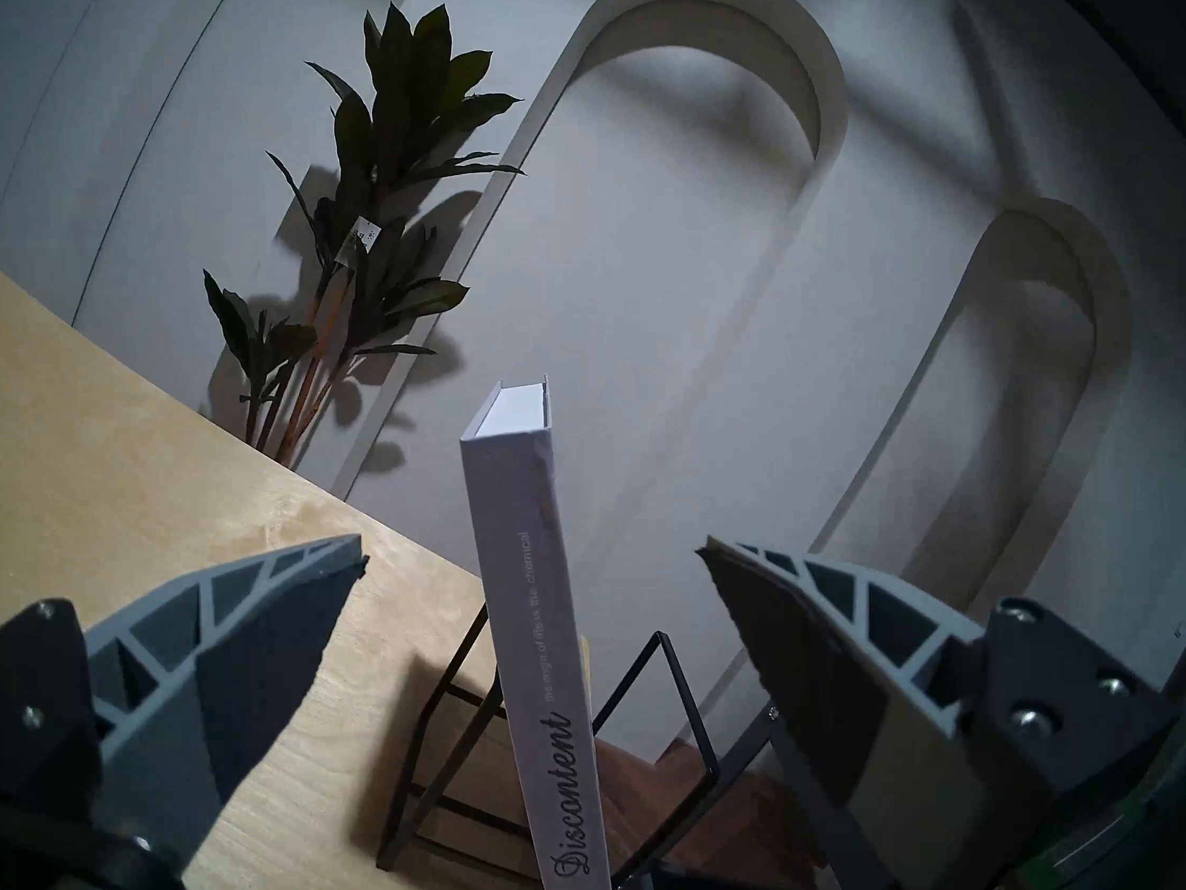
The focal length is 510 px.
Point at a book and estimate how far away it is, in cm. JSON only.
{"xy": [505, 446], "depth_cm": 16.8}
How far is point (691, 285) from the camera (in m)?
1.552
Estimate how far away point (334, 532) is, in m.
0.494
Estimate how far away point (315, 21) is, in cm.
153.8
